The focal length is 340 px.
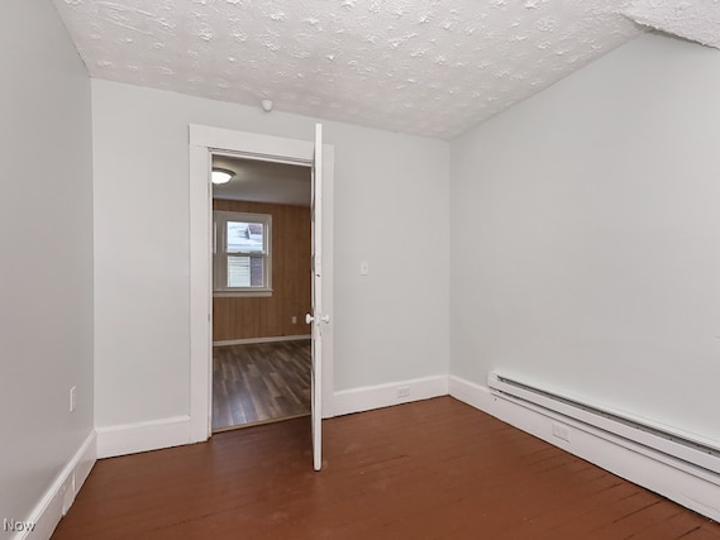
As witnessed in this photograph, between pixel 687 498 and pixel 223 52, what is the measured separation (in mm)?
3261

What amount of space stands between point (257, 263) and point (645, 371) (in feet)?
18.2

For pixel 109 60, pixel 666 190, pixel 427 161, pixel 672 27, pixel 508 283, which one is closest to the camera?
pixel 672 27

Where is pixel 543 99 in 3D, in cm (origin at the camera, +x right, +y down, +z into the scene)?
(127, -117, 228)

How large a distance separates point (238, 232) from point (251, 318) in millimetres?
1532

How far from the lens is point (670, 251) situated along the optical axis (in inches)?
64.6

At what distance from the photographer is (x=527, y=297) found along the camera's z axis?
2.43 m

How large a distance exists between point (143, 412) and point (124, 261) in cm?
99

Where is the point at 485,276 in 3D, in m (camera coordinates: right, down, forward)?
(1.06, 0.05, 2.80)

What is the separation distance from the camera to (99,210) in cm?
215

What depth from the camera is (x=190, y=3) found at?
5.01ft

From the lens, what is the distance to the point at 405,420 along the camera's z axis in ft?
8.64

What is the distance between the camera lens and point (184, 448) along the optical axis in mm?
2263

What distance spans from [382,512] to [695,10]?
8.28 ft

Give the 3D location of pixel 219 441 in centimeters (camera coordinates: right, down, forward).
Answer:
(-96, 118, 234)

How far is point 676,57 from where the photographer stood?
1.61m

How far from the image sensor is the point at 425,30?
66.0 inches

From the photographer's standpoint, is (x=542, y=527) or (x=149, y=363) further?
(x=149, y=363)

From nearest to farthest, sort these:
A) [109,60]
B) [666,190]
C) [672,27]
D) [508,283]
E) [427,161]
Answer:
[672,27] → [666,190] → [109,60] → [508,283] → [427,161]

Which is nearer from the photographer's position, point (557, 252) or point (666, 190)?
point (666, 190)

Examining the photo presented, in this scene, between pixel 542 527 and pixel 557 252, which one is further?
pixel 557 252

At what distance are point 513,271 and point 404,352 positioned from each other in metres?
1.17

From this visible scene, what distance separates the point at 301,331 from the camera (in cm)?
639
